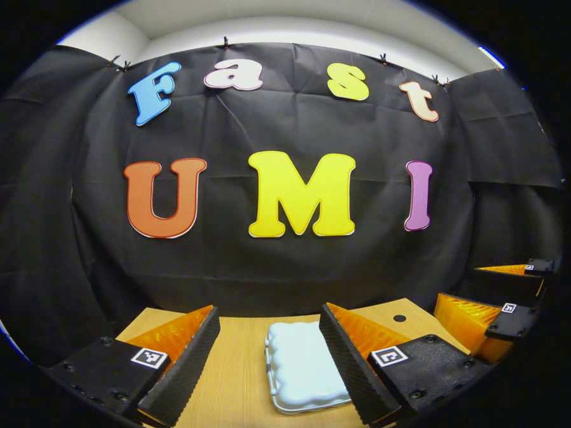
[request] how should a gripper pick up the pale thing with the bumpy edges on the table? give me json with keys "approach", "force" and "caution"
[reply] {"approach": "line up the fingers on two opposite sides and close evenly", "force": "gentle but firm", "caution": "keep it level while lifting in case it's open or holding something"}
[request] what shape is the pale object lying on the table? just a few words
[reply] roughly rectangular with wavy edges
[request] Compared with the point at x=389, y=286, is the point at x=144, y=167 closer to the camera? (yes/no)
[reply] Yes
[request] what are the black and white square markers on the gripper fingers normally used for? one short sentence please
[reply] they let a camera track where the fingers are.
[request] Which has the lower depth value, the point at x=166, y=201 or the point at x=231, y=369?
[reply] The point at x=231, y=369
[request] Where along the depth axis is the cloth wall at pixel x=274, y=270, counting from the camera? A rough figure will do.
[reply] ~62 centimeters
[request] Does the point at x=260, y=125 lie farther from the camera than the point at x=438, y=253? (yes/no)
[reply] No
